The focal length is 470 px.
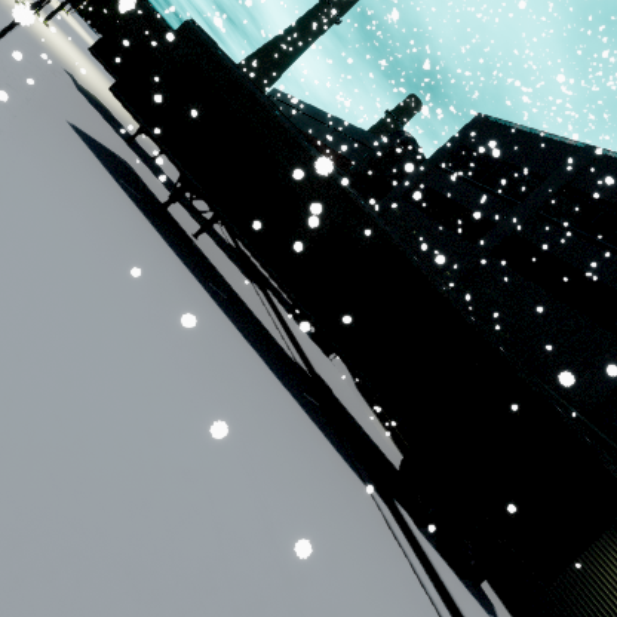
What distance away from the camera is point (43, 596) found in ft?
10.1

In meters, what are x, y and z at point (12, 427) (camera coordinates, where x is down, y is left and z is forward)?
(0.85, 2.13, 3.82)

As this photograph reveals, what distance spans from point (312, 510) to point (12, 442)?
441 centimetres

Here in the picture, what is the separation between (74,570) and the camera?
3352 millimetres

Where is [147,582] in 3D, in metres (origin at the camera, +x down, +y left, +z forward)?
(1.97, 1.13, 3.74)

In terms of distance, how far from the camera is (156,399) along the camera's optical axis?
19.1ft

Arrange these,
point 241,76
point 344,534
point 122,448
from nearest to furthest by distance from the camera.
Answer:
1. point 122,448
2. point 344,534
3. point 241,76

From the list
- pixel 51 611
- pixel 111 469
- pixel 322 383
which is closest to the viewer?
pixel 51 611

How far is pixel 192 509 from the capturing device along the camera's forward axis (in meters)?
4.83

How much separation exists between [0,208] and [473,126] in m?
25.9

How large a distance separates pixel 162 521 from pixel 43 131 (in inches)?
361

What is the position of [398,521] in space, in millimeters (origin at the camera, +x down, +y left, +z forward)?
(4267, -1869, 9732)

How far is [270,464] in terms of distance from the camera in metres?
7.09

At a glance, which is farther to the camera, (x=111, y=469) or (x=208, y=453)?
(x=208, y=453)

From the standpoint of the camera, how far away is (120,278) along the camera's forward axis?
7.74m

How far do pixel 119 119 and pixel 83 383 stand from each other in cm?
1957

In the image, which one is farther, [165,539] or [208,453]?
[208,453]

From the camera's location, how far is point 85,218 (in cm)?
842

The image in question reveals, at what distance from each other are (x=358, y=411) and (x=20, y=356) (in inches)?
431

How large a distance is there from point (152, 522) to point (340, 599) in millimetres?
2813

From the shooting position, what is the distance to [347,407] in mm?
13481

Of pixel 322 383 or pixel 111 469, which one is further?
pixel 322 383

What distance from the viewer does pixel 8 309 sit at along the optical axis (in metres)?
4.87
